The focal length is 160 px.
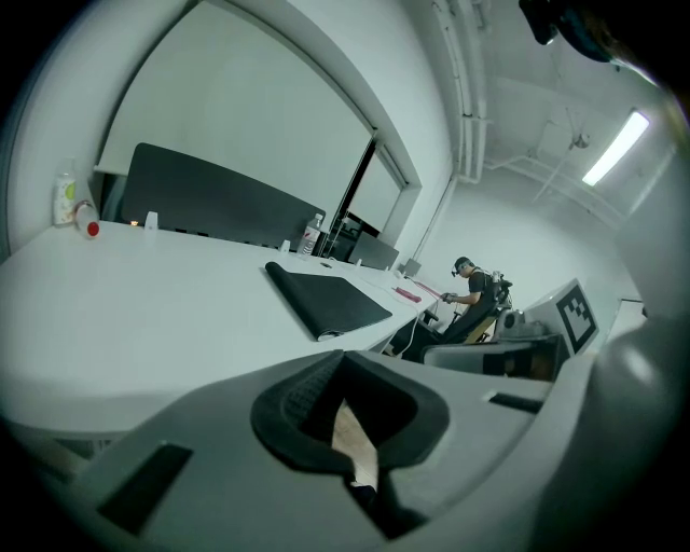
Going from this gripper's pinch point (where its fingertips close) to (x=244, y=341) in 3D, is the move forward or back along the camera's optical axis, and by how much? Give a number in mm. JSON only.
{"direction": "forward", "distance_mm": 114}

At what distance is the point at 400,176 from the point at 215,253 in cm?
177.5

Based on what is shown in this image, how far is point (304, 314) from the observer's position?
33.9cm

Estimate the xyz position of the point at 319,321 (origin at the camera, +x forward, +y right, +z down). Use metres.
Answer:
(0.325, -0.049, 0.098)

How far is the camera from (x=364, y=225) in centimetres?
163.3

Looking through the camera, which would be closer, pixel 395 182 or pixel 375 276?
pixel 375 276

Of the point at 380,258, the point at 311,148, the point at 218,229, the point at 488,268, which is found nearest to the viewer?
the point at 218,229

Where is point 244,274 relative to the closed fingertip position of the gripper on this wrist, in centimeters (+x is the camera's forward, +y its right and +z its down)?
(29.1, -27.7, -5.3)

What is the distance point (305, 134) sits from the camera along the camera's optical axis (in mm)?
672

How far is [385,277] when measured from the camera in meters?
1.313

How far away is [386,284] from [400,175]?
1222mm

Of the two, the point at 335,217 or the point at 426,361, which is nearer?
the point at 426,361

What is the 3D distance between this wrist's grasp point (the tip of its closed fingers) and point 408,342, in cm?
104.3

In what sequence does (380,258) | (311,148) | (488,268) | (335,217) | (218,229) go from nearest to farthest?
(218,229), (311,148), (335,217), (380,258), (488,268)

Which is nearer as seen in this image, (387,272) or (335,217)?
(335,217)

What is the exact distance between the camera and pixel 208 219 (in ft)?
1.478

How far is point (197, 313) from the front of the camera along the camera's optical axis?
0.710 ft

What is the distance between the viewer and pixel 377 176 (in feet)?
4.321

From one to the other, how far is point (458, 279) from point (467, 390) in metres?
3.111

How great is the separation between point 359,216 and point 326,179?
0.561 m

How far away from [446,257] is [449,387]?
310.8 cm

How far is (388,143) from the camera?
1096mm

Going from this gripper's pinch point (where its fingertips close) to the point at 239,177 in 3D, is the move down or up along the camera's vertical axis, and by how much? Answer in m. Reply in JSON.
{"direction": "up", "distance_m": 0.385}

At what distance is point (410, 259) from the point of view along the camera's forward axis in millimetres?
2193

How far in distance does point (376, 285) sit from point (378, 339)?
1.817ft

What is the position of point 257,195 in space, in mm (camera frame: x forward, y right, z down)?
(530, -321, -292)

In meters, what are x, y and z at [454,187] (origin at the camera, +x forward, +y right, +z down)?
(2.455, 2.042, -1.609)
